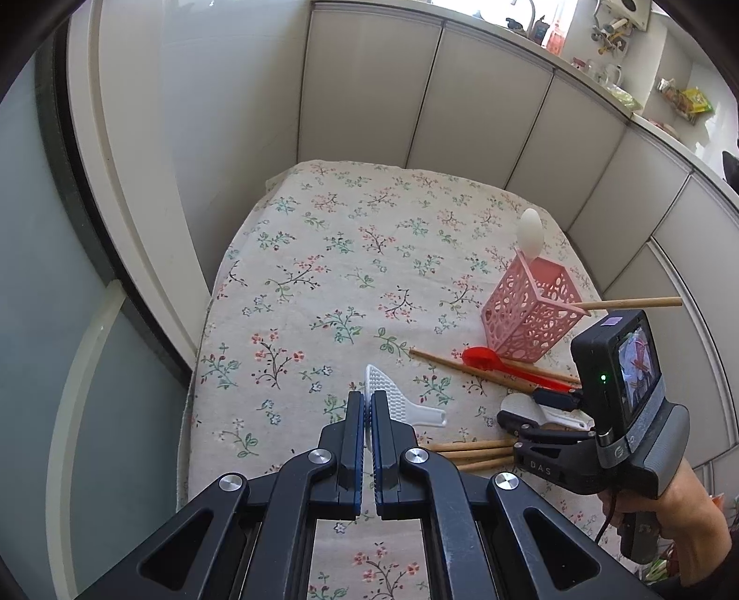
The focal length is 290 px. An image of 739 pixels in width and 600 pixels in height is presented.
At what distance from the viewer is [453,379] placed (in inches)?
10.86

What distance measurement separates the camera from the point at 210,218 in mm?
455

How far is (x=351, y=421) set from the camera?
9.6 cm

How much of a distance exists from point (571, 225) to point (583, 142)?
1.383 feet

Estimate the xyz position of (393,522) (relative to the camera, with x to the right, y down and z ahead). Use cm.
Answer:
(2.0, 17.8, 18.1)

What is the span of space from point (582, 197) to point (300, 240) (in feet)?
4.056

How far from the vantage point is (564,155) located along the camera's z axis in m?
0.837

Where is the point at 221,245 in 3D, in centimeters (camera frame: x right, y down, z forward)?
(-29.7, -11.5, 52.5)

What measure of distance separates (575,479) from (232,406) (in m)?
0.271

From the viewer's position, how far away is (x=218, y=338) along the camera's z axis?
0.245m

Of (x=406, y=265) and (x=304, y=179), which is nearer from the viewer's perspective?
(x=406, y=265)

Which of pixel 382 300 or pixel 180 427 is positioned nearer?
pixel 180 427

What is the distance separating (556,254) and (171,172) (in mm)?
603

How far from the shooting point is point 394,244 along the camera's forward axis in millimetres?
396

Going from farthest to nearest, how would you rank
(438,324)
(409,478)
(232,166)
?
(232,166), (438,324), (409,478)

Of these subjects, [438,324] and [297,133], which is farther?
[297,133]

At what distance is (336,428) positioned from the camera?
9.2cm

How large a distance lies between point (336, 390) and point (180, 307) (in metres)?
0.156

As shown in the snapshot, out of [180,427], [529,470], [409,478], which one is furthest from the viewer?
[180,427]

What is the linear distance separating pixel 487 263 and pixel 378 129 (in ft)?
2.396

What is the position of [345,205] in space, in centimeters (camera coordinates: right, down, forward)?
(-3.7, -15.0, 43.9)

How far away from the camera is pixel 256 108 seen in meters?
0.516

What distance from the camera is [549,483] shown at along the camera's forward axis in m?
0.211
